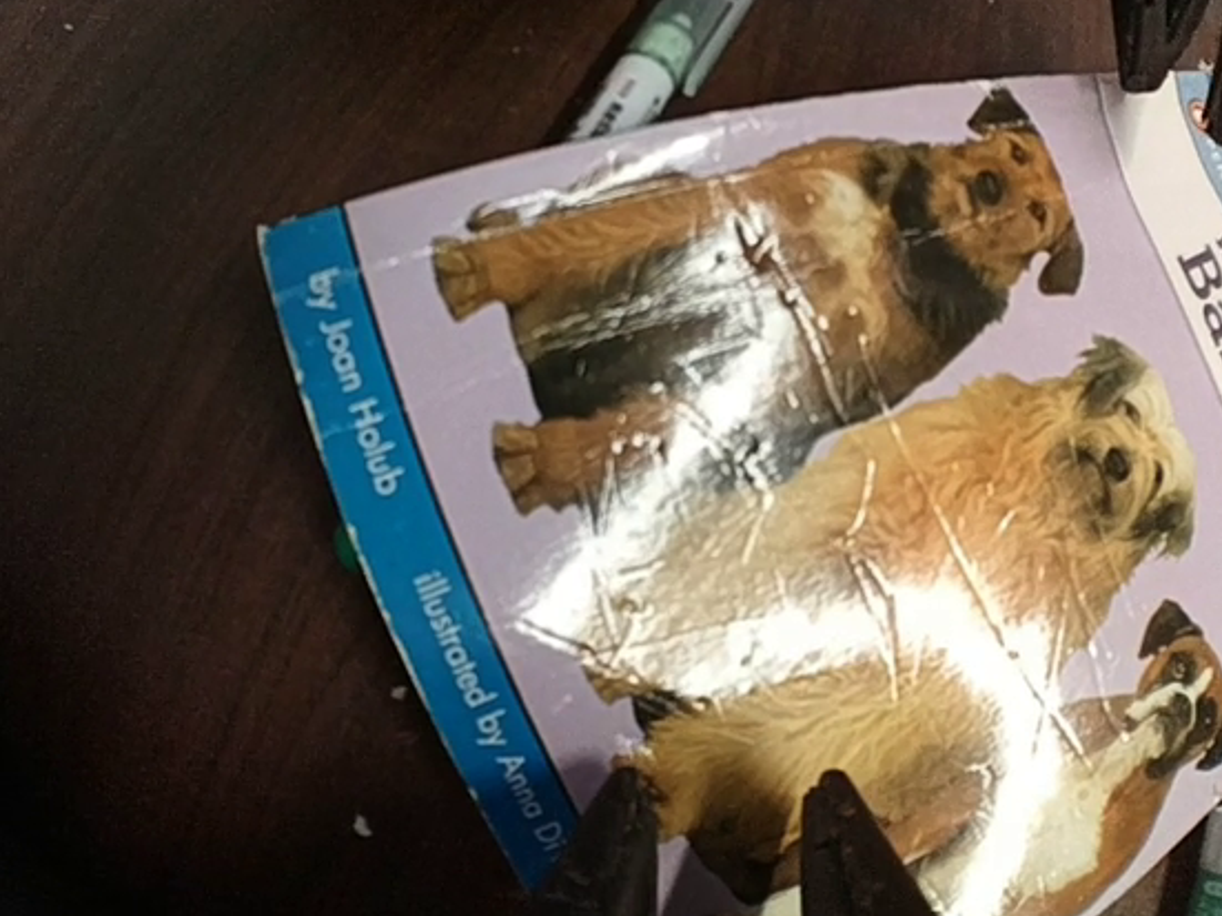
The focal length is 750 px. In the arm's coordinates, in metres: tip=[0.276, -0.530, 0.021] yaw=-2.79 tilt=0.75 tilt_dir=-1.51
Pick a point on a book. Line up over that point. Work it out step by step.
Book: pixel (910, 440)
Where the gripper would land: (720, 797)
Gap right in the image: about 0.029 m
Gap up in the image: about 0.054 m
Image right, in the arm's axes = (cos(yaw), sin(yaw)) = (cos(-2.79), sin(-2.79)) = (-0.939, -0.344)
Image up, in the arm's axes = (-sin(yaw), cos(yaw)) = (0.344, -0.939)
Move = gap right * image right + gap up * image up = 0.029 * (-0.939, -0.344) + 0.054 * (0.344, -0.939) = (-0.009, -0.061) m
New position = tip + move = (0.276, -0.530) + (-0.009, -0.061) = (0.267, -0.591) m
Length of the move = sqrt((-0.009)^2 + (-0.061)^2) = 0.062 m
Lined up to begin with (within 0.02 m)? 0.062 >= 0.02, so no
